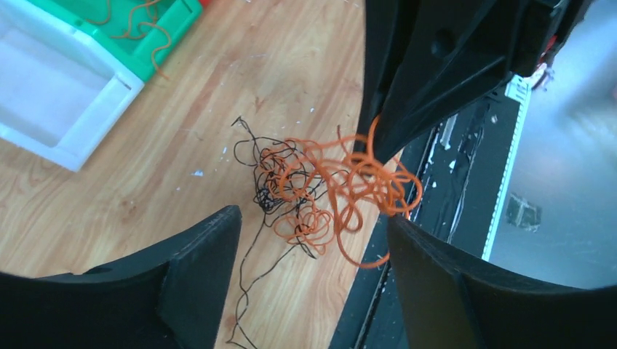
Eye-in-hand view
[request] Depth-wise, how much farther is the point at (335,117) than the point at (190,220)?
(1) 17 mm
(2) 65 mm
(3) 41 mm
(4) 26 mm
[reply] 2
[request] Tell me by how much the point at (468,147) is farther from the camera than the point at (170,251).
(1) 191 mm
(2) 99 mm
(3) 367 mm
(4) 704 mm
[reply] 3
[request] Checking: how far is the point at (136,54) from my camera right now?
(1) 340 mm
(2) 684 mm
[reply] 1
